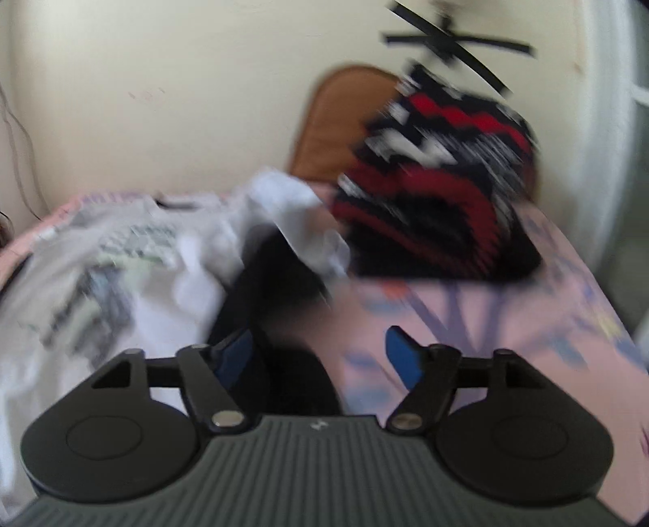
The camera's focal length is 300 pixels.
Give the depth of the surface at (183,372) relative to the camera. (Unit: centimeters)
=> Looks like 7.4 cm.
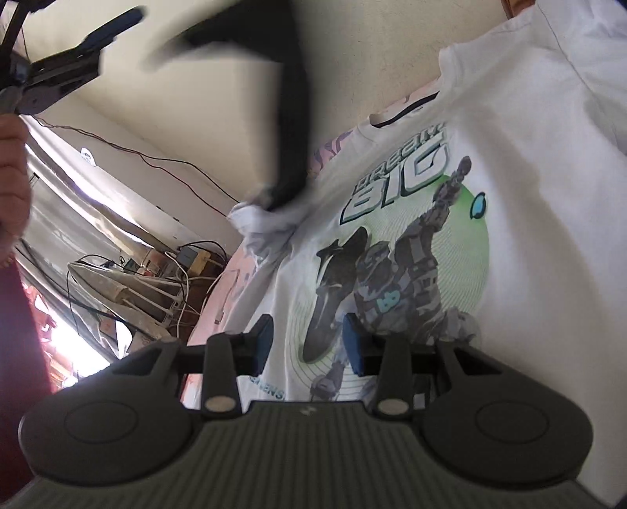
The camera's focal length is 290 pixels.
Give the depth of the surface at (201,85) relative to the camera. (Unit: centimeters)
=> Looks like 53.5 cm.
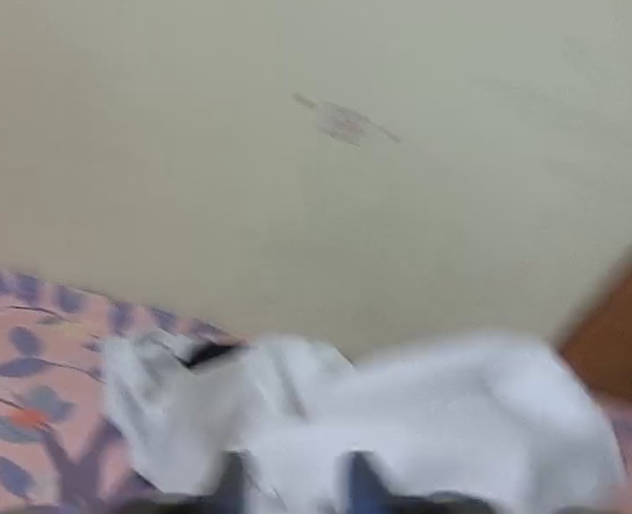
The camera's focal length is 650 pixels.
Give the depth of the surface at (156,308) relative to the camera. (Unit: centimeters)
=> Looks like 55.7 cm.
